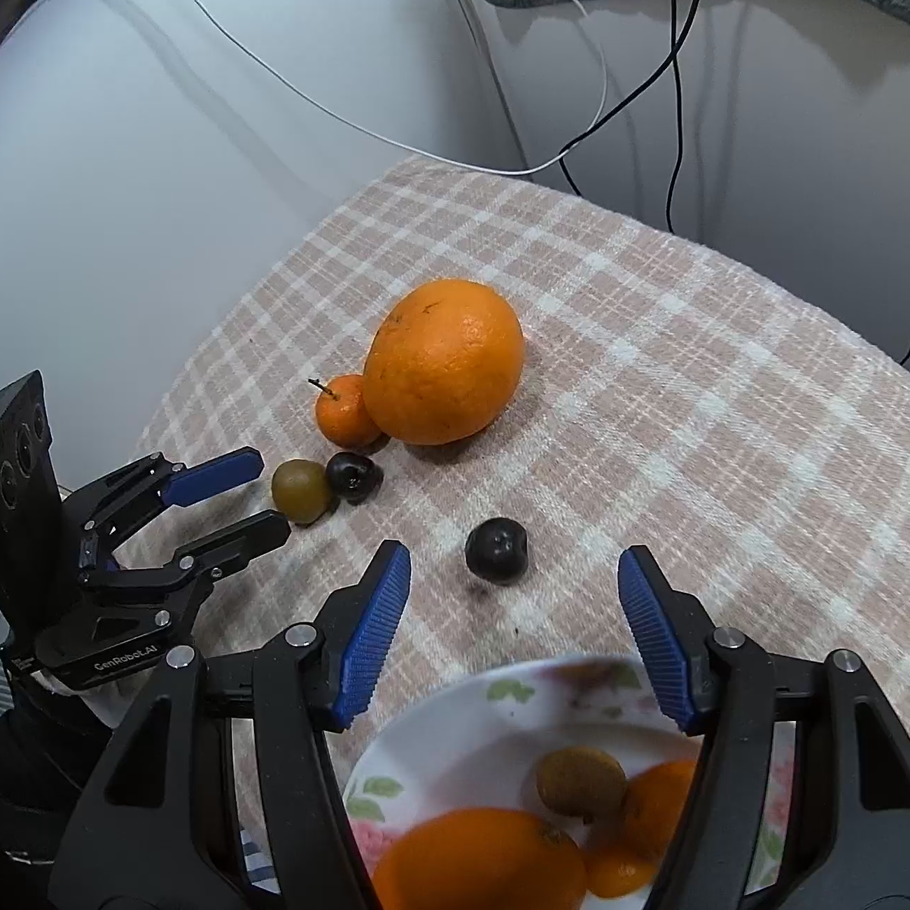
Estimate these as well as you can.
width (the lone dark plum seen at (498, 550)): 0.024 meters.
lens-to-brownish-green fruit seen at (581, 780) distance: 0.103 meters.
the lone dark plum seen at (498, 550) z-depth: 0.153 meters.
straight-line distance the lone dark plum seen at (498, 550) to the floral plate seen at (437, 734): 0.072 meters.
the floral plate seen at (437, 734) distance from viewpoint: 0.121 meters.
